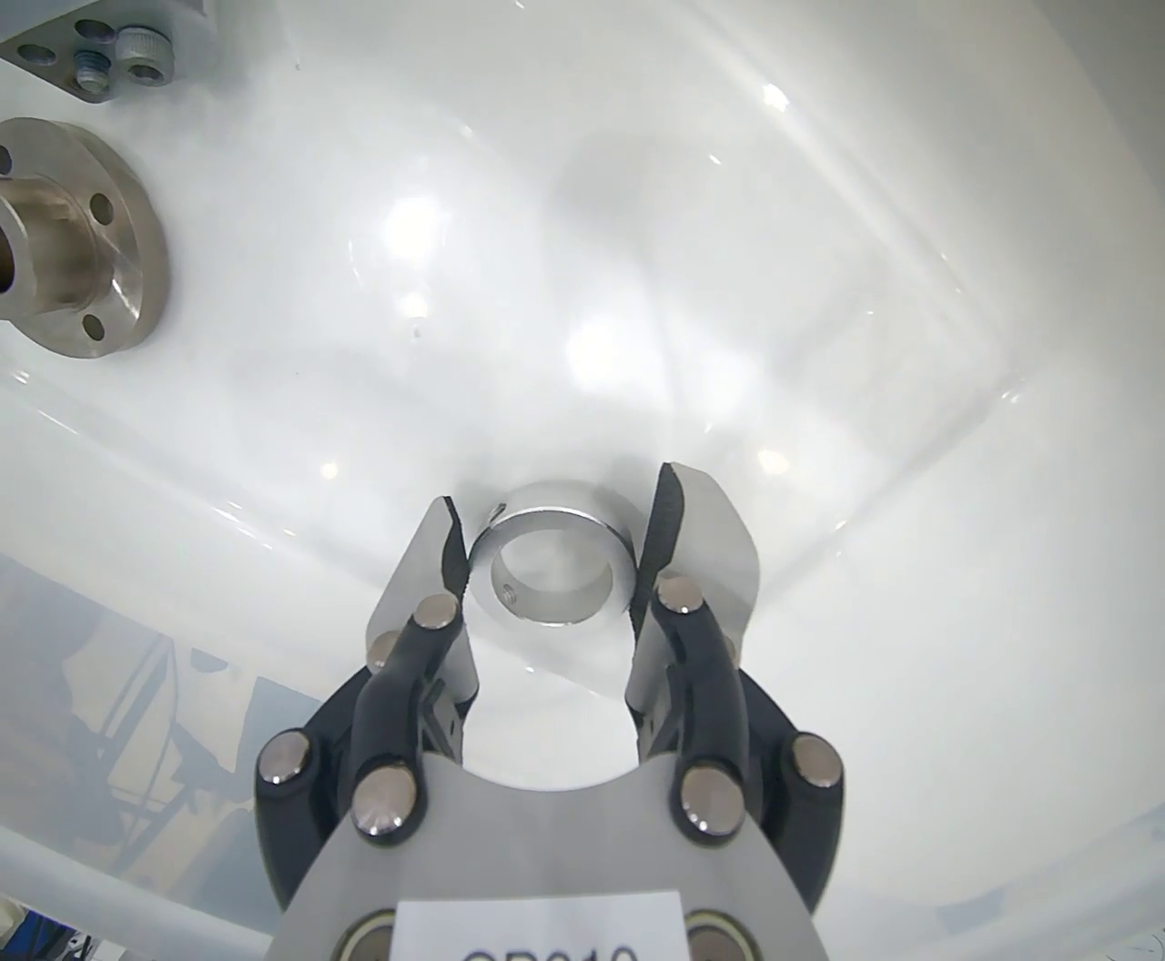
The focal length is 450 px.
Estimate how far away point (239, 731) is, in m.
0.202
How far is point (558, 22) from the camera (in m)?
0.080
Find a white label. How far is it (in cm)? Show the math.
Pixel: (540, 926)
Edges: (394, 925), (684, 925)
Size in the image = 684 - 394 = 290 px
True size ≈ 3.3 cm
Depth = focal length * true size / size in the image = 450 * 3.3 / 290 = 5.1 cm
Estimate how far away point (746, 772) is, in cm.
6.3
